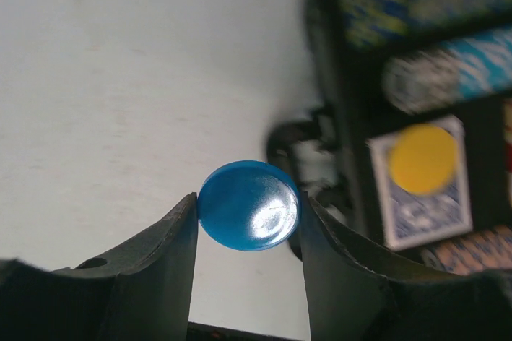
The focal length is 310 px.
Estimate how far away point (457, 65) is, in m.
0.204
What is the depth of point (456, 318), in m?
0.040
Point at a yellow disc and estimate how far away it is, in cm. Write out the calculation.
Location: (422, 159)
Edges: (407, 191), (439, 127)
Size in pixels = sqrt((439 - 407)**2 + (191 - 127)**2) = 72 px
True size ~ 5.0 cm
Distance = focal length * true size / size in pixels = 310 * 5.0 / 72 = 21.5 cm
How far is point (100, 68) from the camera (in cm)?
25.2
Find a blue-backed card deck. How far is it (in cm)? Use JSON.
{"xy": [421, 211], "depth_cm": 23.9}
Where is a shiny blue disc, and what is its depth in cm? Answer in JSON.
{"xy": [248, 211], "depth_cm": 14.1}
